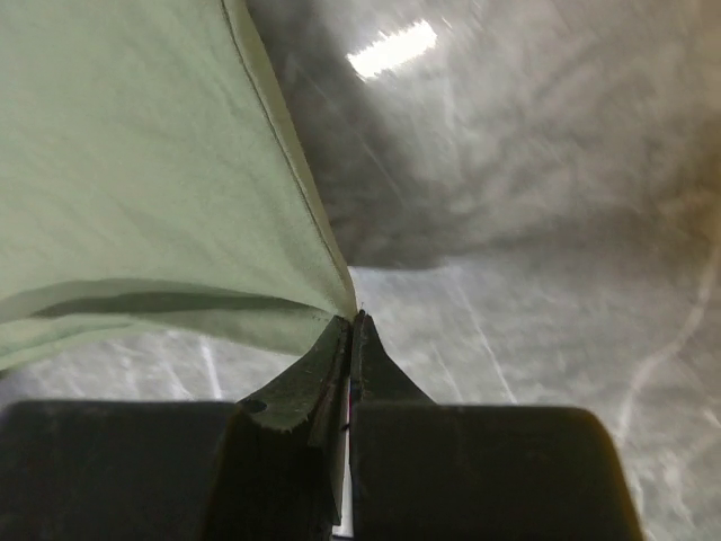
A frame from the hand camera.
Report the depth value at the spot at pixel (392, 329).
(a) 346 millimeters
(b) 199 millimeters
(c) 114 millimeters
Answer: b
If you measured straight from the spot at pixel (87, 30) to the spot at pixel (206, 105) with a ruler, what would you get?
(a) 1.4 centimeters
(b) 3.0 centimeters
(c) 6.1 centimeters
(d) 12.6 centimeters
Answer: c
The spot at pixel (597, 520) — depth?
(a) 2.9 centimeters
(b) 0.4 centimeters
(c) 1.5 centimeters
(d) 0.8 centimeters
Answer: a
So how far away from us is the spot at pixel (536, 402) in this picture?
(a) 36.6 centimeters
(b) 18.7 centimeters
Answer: b
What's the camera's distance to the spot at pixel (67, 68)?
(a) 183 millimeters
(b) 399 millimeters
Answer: a
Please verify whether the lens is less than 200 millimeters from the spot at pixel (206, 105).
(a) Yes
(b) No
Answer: a
